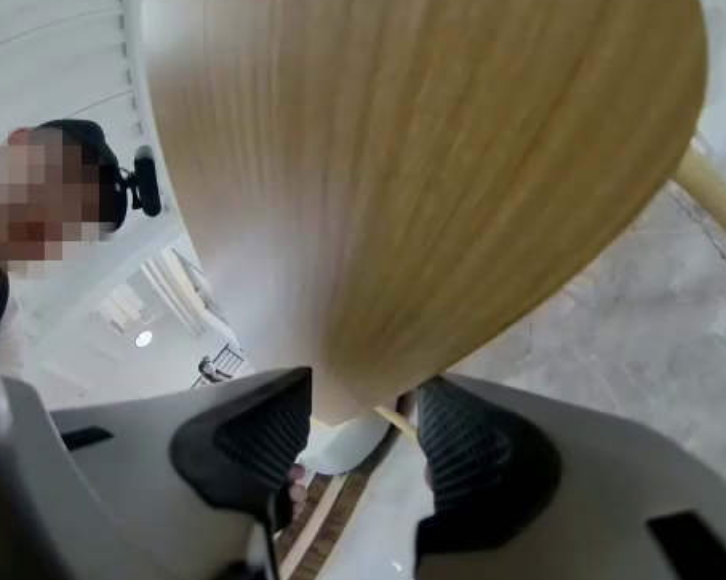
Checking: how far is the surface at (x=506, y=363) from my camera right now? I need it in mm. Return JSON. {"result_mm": 540}
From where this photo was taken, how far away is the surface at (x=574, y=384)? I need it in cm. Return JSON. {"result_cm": 32.0}
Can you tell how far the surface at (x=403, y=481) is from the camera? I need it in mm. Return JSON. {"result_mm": 736}
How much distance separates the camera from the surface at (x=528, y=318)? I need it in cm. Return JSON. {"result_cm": 52.9}
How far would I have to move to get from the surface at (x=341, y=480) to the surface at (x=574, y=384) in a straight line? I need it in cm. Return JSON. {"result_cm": 110.8}
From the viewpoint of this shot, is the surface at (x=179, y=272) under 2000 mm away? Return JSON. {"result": false}
